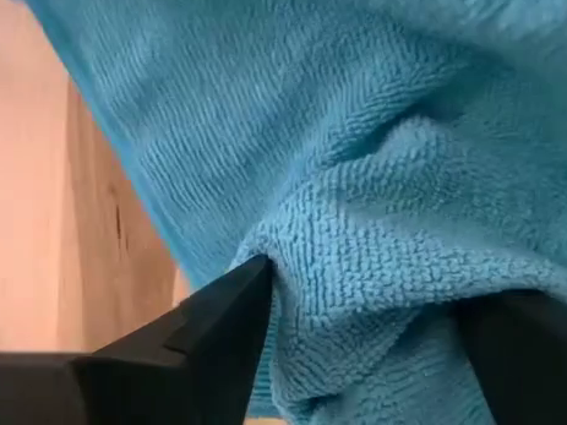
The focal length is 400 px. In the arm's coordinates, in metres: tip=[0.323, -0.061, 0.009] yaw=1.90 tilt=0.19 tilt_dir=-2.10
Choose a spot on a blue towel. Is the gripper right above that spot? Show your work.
Blue towel: pixel (364, 272)
Where the gripper would land: (366, 277)
Gap right in the image ≈ 0.000 m
Gap up in the image ≈ 0.010 m
Image right, in the arm's axes = (cos(yaw), sin(yaw)) = (cos(1.90), sin(1.90)) = (-0.323, 0.946)
Image up, in the arm's axes = (-sin(yaw), cos(yaw)) = (-0.946, -0.323)
Move = gap right × image right + gap up × image up = 0.000 × (-0.323, 0.946) + 0.010 × (-0.946, -0.323) = (-0.009, -0.003) m
Goal = tip + move = (0.323, -0.061) + (-0.009, -0.003) = (0.314, -0.064) m
Distance to move = √((-0.009)² + (-0.003)²) = 0.009 m
Lined up (within 0.02 m)? 0.009 < 0.02, so yes
